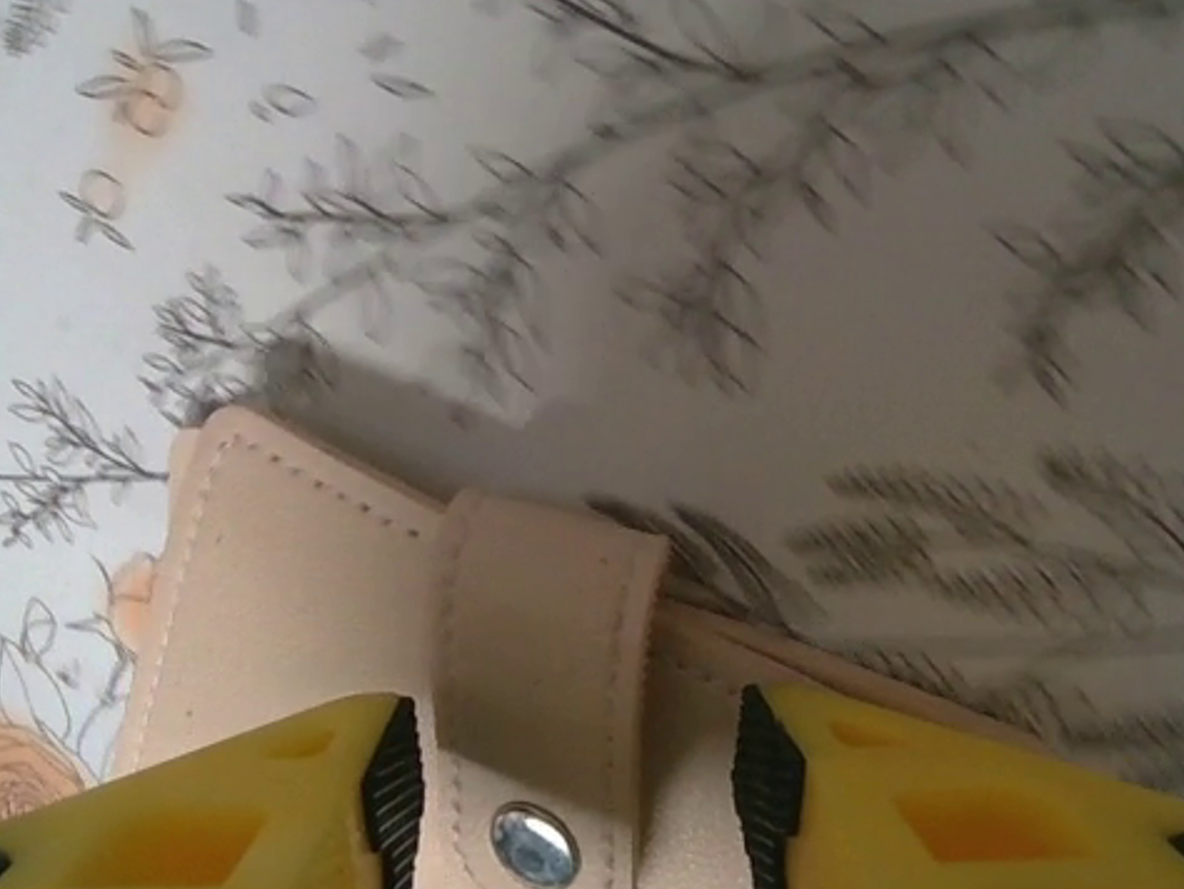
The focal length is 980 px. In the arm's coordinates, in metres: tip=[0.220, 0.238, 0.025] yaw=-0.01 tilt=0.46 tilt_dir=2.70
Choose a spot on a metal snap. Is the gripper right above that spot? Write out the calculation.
Metal snap: pixel (533, 842)
Where the gripper would land: (594, 717)
Gap right in the picture ≈ -0.007 m
Gap up in the picture ≈ -0.019 m
Picture right, in the arm's axes = (cos(yaw), sin(yaw)) = (cos(-0.01), sin(-0.01)) = (1.000, -0.010)
Picture up, in the arm's axes = (-sin(yaw), cos(yaw)) = (0.010, 1.000)
Move = gap right * picture right + gap up * picture up = -0.007 * (1.000, -0.010) + (-0.019) * (0.010, 1.000) = (-0.007, -0.019) m
Goal = tip + move = (0.220, 0.238) + (-0.007, -0.019) = (0.213, 0.219) m
Distance to move = sqrt((-0.007)^2 + (-0.019)^2) = 0.02025 m
Lined up (within 0.02 m)? 0.02025 >= 0.02, so no
